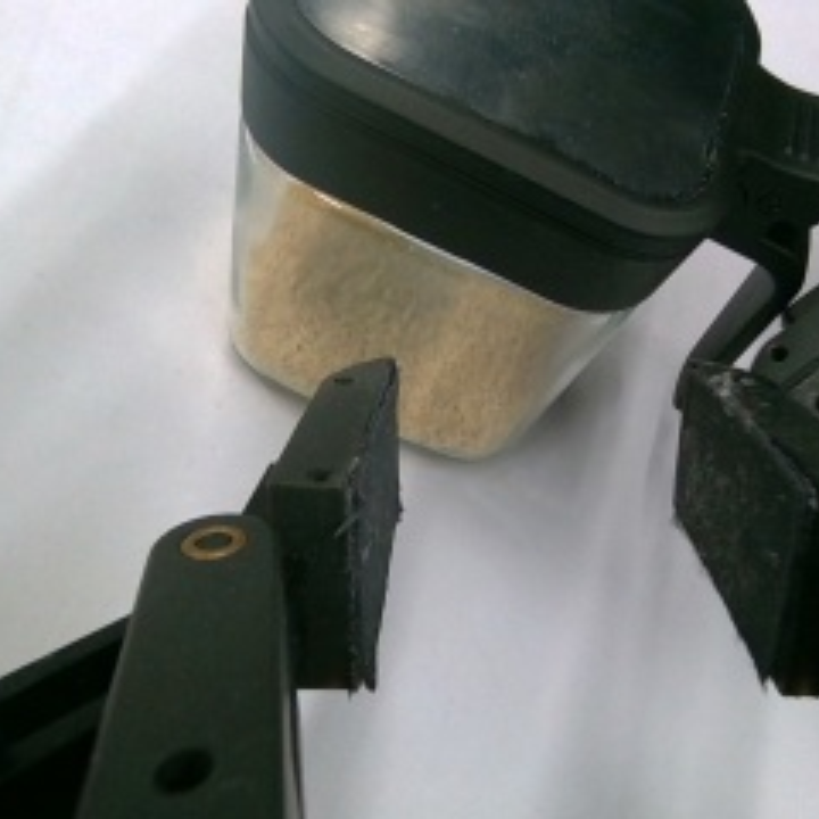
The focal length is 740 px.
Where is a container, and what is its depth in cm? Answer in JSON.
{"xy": [506, 151], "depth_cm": 9.7}
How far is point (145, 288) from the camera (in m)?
0.170
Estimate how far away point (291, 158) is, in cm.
10.7
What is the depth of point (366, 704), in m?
0.145
